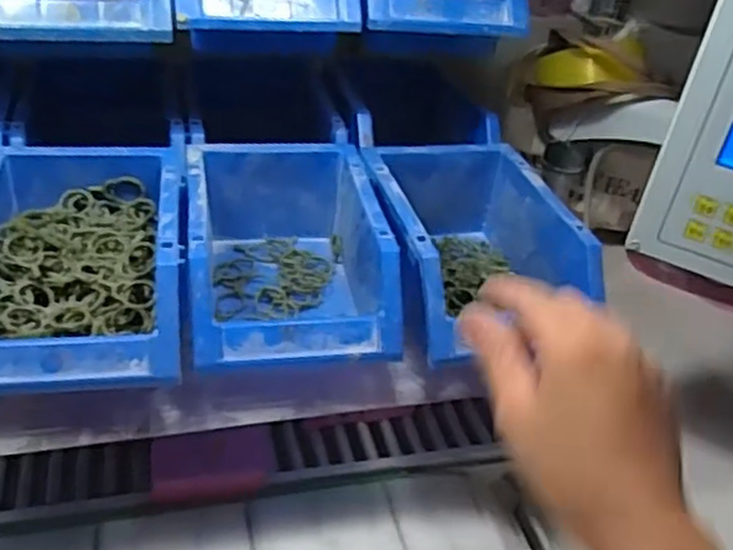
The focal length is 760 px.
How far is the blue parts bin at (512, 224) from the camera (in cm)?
53.0
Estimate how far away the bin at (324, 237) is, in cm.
50.1
